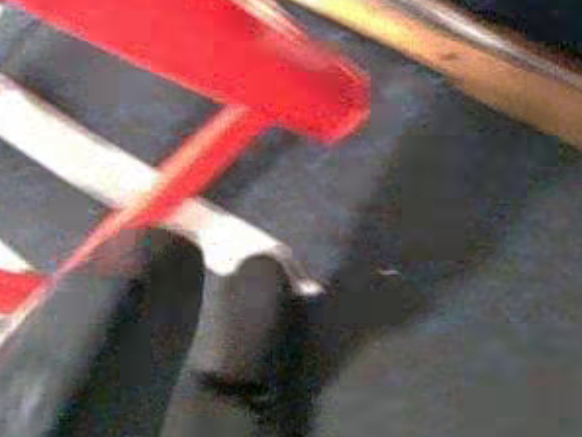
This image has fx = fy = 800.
Of point x=161, y=63 and point x=243, y=283, the one sitting further away is point x=243, y=283.
Relative to the camera, point x=257, y=49 sits at a depth of 52 centimetres.
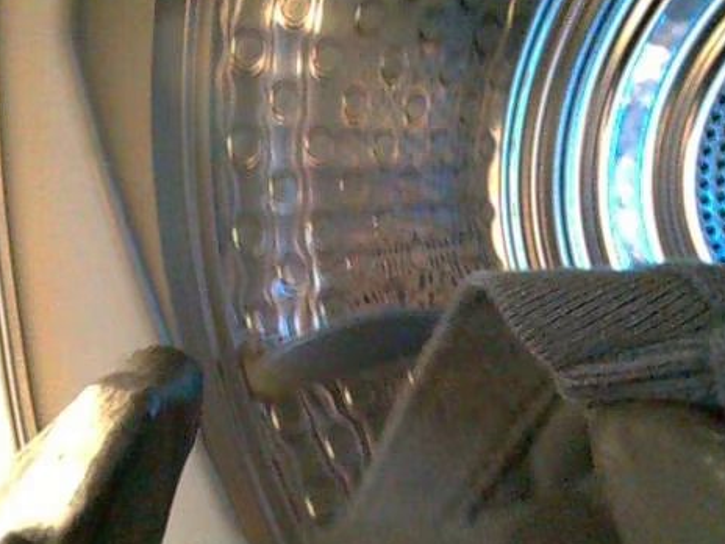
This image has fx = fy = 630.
Of point x=574, y=196 and point x=30, y=496, the one sitting further away is point x=574, y=196.
Relative to the camera, point x=497, y=50 sits at a depth of 55 centimetres.
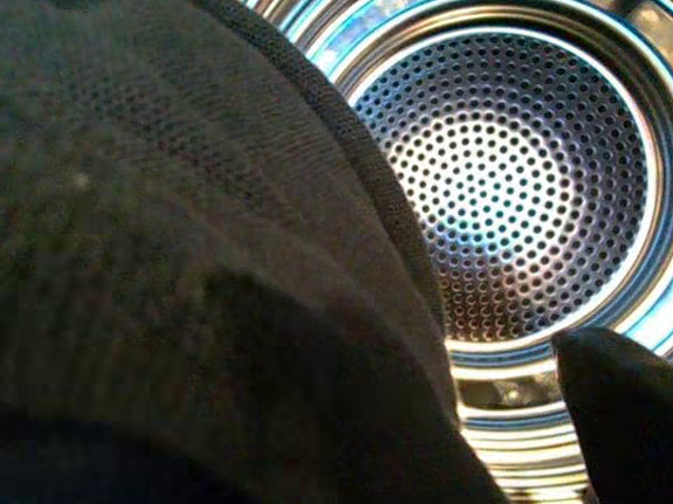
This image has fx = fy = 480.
Of point x=198, y=297 and the washer drum at x=513, y=181, the one sitting further away is the washer drum at x=513, y=181.
Relative to the camera, point x=506, y=212 sits at a depth of 46 centimetres.
